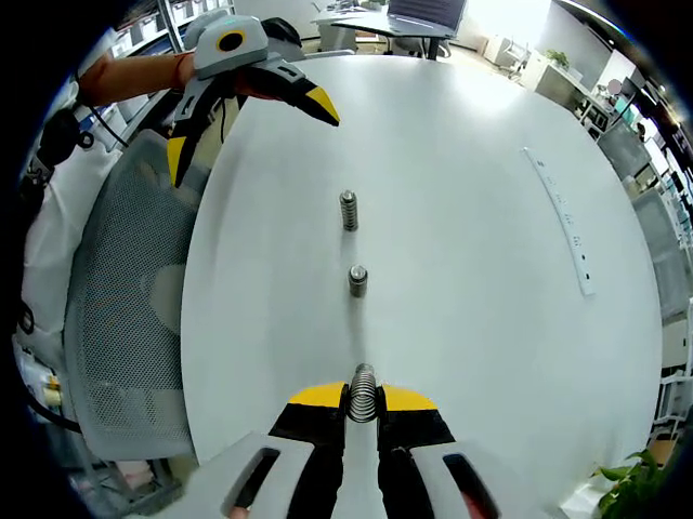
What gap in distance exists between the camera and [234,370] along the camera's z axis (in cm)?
20.5

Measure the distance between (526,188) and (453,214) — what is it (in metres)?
0.171

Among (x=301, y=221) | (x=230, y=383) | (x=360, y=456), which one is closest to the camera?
(x=360, y=456)

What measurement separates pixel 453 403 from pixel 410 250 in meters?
0.171

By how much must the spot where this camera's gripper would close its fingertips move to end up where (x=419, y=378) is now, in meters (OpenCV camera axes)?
(0.057, 0.040, 0.079)

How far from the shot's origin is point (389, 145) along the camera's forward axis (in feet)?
0.967

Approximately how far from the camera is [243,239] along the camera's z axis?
0.819ft

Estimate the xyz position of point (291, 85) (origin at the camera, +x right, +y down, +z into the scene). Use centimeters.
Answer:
(-6.5, -18.7, 16.2)

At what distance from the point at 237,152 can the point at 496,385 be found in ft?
1.586

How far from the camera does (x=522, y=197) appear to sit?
272mm

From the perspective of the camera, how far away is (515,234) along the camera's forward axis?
25.2 cm

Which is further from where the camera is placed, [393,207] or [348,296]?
[393,207]

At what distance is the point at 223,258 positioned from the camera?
0.796 ft

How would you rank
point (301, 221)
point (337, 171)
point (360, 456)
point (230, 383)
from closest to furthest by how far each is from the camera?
1. point (360, 456)
2. point (230, 383)
3. point (301, 221)
4. point (337, 171)

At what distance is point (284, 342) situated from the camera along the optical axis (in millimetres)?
215

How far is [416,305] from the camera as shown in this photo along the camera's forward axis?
0.742 ft

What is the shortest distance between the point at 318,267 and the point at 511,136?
0.449 m

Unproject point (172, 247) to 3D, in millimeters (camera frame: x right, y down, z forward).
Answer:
(-264, -41, 249)

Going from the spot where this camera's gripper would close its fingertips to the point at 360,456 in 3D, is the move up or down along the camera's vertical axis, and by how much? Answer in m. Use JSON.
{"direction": "down", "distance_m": 0.122}

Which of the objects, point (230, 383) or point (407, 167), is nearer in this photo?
point (230, 383)

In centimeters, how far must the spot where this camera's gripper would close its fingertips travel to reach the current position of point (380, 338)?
9.3

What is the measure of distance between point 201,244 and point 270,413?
8.72 inches

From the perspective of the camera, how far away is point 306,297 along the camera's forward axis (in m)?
0.229

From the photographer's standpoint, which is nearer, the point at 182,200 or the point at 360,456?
the point at 360,456

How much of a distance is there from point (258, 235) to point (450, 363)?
256mm

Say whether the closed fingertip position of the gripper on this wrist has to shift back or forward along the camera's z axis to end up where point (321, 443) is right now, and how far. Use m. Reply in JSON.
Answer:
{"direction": "back", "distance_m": 0.066}

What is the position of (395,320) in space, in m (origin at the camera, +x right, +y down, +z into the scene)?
(0.038, 0.045, 0.222)
